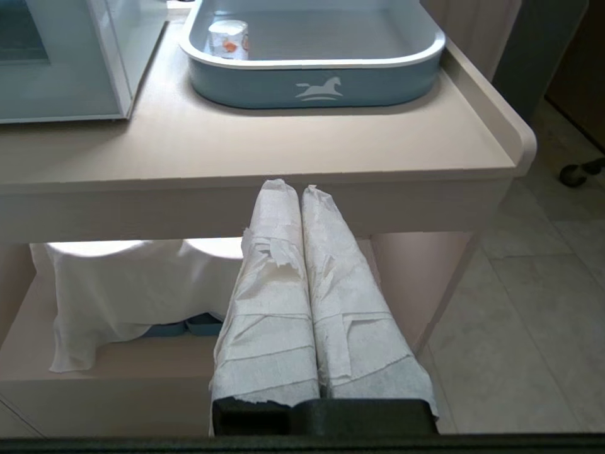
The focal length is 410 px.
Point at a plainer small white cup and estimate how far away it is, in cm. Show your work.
Pixel: (226, 30)
Edge pixels: (208, 40), (247, 40)
Apparent size = 247 - 208 = 39 px
Physical size ≈ 5.0 cm
Depth = focal length · physical size / apparent size = 410 · 5.0 / 39 = 52.6 cm
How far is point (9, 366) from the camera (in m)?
0.796
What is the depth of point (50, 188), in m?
0.424
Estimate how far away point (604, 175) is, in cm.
169.9
